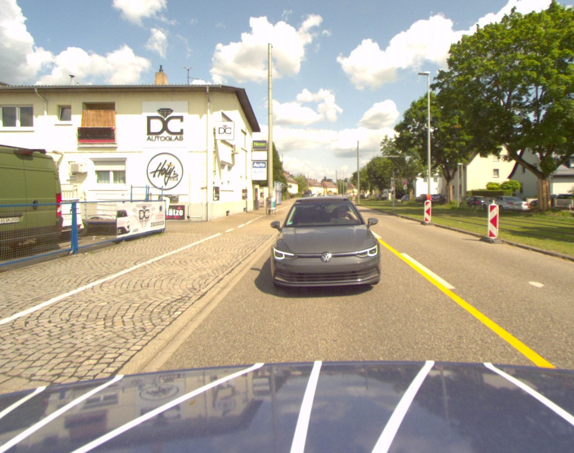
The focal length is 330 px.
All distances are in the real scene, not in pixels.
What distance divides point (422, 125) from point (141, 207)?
34.4m

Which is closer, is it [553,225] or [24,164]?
[24,164]

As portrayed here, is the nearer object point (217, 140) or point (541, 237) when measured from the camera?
point (541, 237)

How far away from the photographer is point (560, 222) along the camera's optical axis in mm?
17097

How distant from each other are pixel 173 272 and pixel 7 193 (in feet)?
13.5

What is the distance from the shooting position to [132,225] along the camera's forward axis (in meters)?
11.0

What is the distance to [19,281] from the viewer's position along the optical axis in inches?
268

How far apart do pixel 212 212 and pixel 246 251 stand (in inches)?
355

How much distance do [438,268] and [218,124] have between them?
14633 millimetres

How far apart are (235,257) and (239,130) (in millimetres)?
16742

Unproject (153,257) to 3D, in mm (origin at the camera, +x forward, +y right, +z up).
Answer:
(8970, -3340, -754)

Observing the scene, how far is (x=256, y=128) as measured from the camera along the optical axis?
2828cm

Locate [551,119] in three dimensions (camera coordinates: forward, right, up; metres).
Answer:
(18.09, 16.10, 6.45)

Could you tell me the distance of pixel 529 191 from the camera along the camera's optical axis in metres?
42.7

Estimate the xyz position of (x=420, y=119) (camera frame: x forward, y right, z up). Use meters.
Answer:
(35.46, 15.34, 12.18)

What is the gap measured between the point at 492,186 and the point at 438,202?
973 cm

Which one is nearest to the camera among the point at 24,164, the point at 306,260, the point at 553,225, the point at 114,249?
the point at 306,260

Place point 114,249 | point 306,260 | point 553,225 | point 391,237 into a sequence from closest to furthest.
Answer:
point 306,260 < point 114,249 < point 391,237 < point 553,225

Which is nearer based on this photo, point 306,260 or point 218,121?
point 306,260

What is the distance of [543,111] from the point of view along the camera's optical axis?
2008 cm

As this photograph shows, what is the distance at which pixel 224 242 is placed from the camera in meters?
11.7

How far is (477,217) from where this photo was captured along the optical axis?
21285 millimetres

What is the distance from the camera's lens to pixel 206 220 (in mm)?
18396
